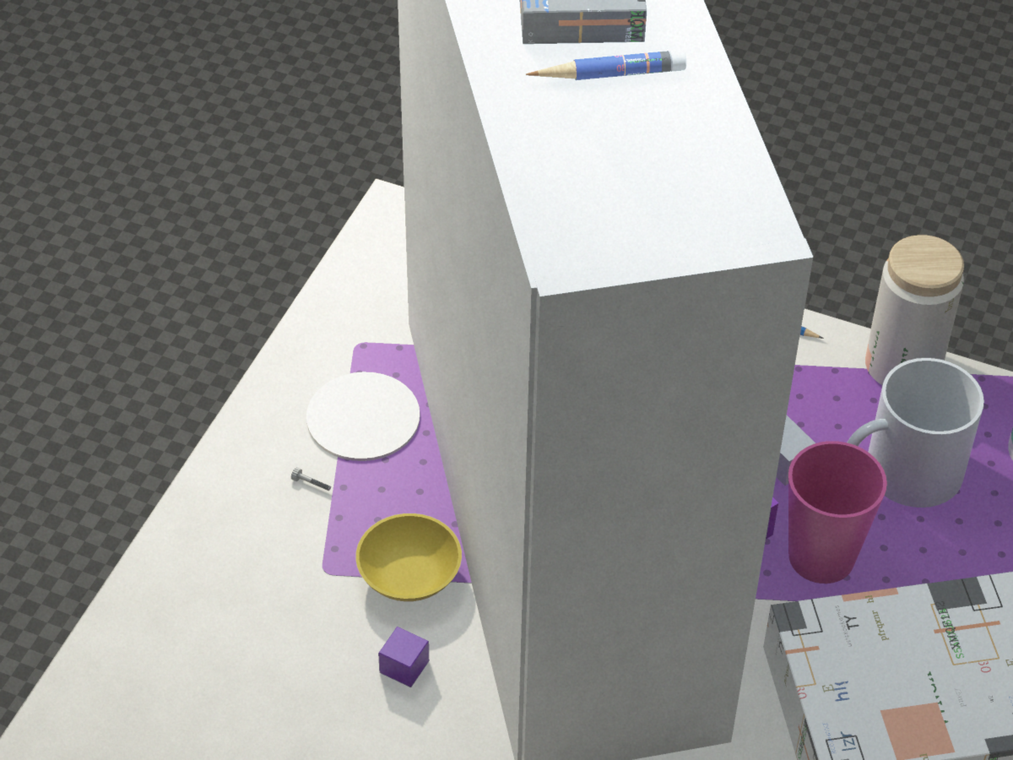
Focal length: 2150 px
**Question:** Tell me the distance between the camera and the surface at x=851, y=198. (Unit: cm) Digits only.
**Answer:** 307

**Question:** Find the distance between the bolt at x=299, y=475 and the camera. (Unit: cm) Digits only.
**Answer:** 190

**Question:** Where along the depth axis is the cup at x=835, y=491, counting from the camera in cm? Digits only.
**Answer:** 184

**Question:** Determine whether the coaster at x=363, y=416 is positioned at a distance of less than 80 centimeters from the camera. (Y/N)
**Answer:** N.

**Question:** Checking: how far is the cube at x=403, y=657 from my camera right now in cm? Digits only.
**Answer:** 175

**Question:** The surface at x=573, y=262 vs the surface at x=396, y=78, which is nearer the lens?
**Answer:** surface at x=573, y=262

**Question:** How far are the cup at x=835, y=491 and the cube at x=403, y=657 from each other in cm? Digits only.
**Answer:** 40

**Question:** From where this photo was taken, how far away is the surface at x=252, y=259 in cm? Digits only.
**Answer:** 297

